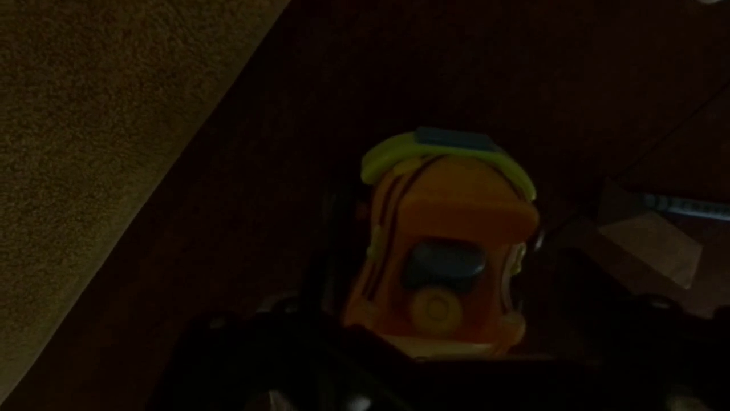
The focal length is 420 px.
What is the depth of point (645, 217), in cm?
18.7
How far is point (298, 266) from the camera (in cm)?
22.3
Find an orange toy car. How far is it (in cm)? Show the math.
Position in the image: (454, 218)
Opposite edges: (370, 236), (522, 255)
Size in pixels = sqrt((522 - 370)^2 + (255 - 236)^2) = 153 px
True size ≈ 6.0 cm
Distance from the camera = focal length * true size / size in pixels = 420 * 6.0 / 153 = 16.5 cm
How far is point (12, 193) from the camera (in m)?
0.19
